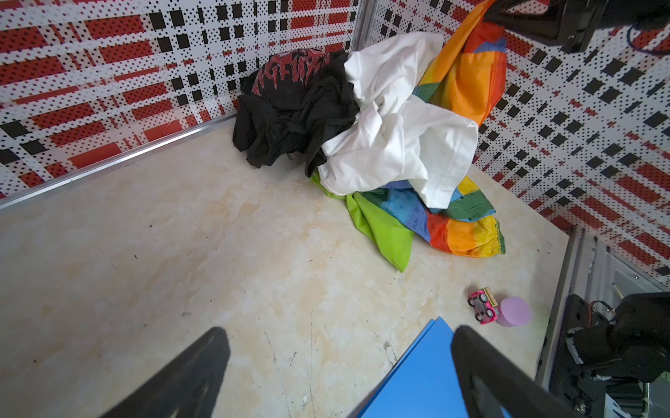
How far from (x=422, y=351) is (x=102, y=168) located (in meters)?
0.608

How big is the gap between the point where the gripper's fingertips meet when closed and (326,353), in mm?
266

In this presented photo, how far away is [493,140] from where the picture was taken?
606 mm

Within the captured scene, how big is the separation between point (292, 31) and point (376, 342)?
0.638 m

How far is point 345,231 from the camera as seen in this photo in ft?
1.408

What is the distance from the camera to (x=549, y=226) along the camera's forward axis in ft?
1.798

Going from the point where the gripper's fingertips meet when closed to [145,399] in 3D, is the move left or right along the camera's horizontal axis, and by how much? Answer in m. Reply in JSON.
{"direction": "left", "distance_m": 0.051}

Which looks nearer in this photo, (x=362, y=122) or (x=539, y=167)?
(x=362, y=122)

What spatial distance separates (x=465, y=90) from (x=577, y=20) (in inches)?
4.40

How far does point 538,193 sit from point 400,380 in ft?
1.847

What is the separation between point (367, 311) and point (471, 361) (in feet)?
0.983

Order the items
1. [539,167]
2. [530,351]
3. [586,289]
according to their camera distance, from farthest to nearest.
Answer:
[539,167] > [586,289] > [530,351]

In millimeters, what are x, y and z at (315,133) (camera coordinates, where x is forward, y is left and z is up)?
(369, 37, 106)

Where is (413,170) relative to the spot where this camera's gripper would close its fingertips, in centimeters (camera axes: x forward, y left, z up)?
(23.3, -10.4, 9.8)

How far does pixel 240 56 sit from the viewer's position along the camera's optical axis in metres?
0.512

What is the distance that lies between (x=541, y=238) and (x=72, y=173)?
0.927 meters

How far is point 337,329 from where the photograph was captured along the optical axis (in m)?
0.340

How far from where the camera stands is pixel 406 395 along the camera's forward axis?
0.312 metres

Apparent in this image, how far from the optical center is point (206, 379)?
0.271ft

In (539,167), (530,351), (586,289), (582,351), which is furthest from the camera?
(539,167)

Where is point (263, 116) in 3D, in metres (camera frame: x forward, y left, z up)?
(0.408, 0.131, 0.146)

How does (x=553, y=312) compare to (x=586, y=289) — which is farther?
(x=586, y=289)

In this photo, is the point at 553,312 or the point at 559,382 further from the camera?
the point at 553,312

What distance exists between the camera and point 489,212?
404 mm

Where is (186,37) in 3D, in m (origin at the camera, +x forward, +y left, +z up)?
(0.417, 0.273, 0.282)

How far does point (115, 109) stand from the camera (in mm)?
408

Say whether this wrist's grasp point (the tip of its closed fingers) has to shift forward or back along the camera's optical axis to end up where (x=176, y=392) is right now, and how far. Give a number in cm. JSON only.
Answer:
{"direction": "back", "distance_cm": 2.4}
